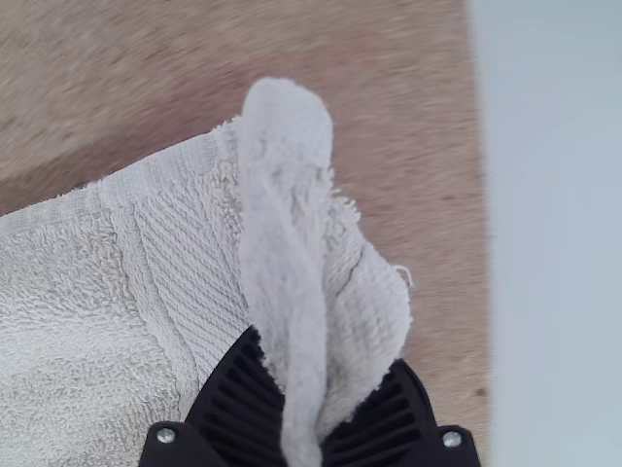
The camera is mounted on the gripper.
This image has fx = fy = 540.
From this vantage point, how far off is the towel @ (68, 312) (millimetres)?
Roughly 126 mm.
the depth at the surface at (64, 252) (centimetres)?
It's 12.4 cm away.
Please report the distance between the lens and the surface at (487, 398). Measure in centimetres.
About 13.3 cm.
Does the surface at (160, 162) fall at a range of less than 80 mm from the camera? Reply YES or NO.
NO
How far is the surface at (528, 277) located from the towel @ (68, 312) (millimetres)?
About 120 mm.
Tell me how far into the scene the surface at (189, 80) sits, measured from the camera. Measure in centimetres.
I'd estimate 12.5 cm.
